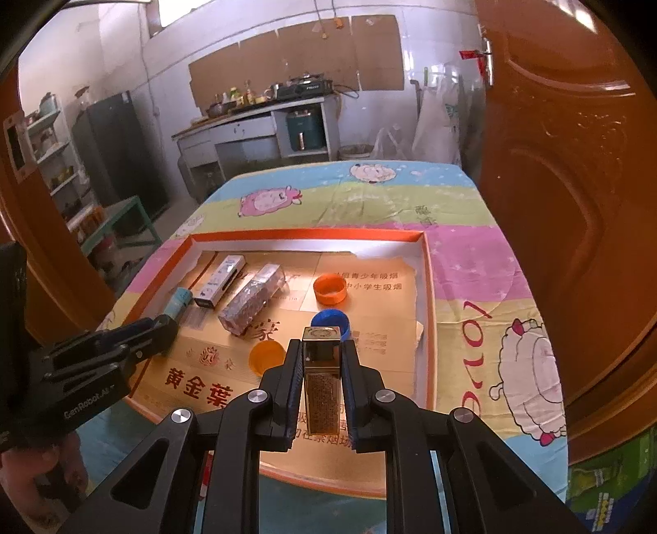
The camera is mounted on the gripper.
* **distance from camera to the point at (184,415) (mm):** 60
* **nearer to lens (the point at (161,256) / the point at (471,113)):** point at (161,256)
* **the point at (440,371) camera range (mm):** 170
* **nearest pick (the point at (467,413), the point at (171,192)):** point at (467,413)
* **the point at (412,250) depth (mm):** 248
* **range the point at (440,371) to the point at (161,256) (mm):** 414
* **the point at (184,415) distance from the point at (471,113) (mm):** 1657
